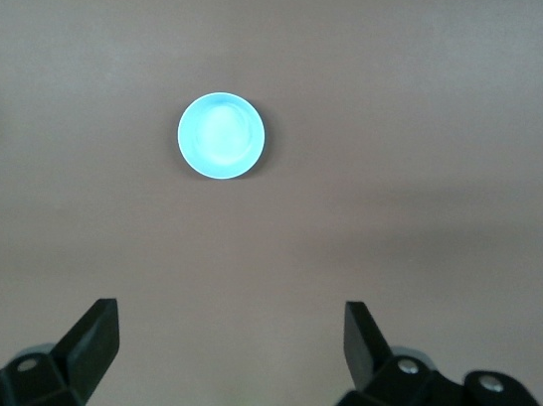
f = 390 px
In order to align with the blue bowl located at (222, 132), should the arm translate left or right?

left

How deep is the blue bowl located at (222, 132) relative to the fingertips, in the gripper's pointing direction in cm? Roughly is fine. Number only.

42

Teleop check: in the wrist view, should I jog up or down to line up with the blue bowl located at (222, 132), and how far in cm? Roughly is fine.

up: 7

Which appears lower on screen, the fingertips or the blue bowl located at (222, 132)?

the fingertips

